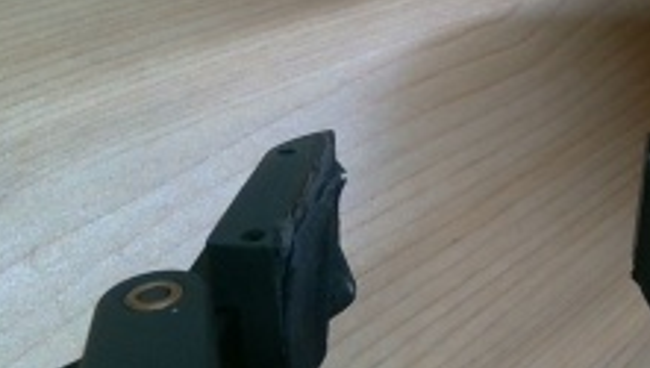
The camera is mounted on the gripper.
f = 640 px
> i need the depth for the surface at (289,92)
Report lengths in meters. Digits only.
0.177
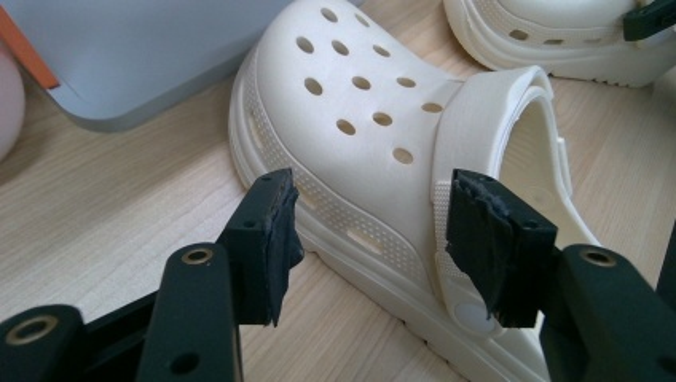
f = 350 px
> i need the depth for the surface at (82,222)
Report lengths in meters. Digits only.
0.163
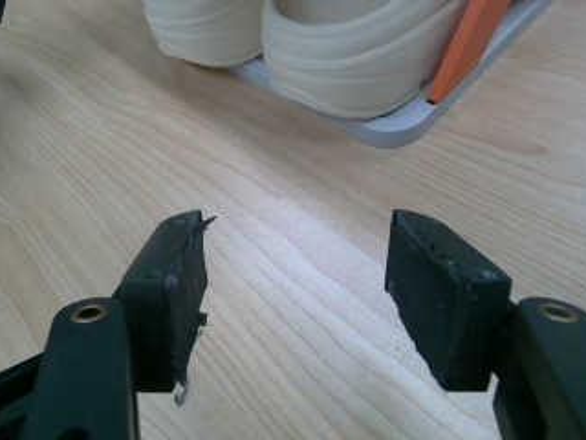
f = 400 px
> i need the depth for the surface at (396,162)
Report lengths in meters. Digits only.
0.210
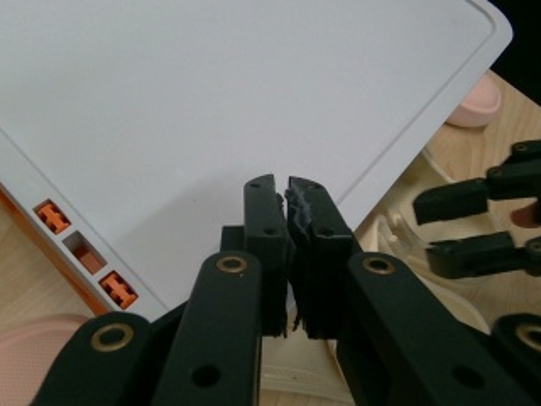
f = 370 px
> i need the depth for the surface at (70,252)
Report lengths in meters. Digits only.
0.093
